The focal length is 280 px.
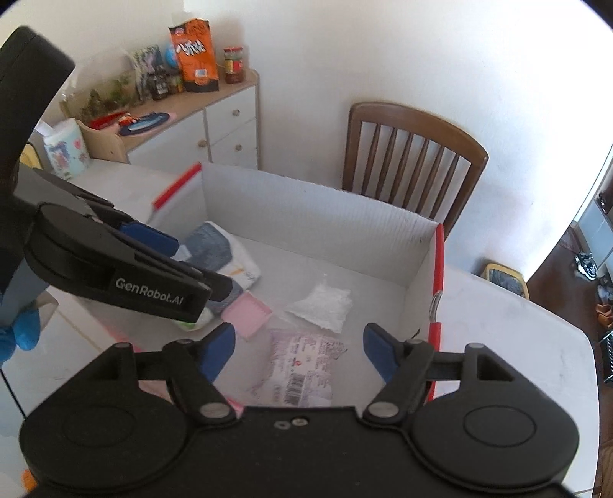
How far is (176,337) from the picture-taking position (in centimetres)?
27.1

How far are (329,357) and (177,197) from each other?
0.728 feet

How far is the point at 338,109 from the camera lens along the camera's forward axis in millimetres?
860

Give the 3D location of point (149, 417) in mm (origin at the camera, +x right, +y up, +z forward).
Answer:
(-33, -34, 49)

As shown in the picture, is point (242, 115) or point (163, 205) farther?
point (242, 115)

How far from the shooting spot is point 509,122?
626 millimetres

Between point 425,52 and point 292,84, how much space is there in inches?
18.21

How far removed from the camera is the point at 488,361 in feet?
0.241

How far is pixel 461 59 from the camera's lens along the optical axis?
1.873 feet

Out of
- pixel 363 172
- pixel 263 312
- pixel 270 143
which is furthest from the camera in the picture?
pixel 270 143

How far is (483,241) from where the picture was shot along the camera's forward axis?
0.959 m

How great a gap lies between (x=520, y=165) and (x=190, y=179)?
3.173ft

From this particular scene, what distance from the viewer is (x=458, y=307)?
1.035 ft

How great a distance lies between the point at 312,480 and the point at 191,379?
1.69 inches

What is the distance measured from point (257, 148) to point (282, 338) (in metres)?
0.980

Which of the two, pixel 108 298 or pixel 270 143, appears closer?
pixel 108 298

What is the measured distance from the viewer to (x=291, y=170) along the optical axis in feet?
3.659

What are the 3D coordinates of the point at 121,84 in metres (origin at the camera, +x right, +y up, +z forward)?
(-0.515, 0.512, 0.586)

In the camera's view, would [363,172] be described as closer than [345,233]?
No

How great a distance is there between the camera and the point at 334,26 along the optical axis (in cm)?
65.0

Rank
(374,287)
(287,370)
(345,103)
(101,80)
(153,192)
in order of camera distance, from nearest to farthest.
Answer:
(287,370) < (374,287) < (153,192) < (101,80) < (345,103)

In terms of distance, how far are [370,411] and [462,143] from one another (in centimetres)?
85.4

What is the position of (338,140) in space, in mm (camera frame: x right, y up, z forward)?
(135, 430, 945)
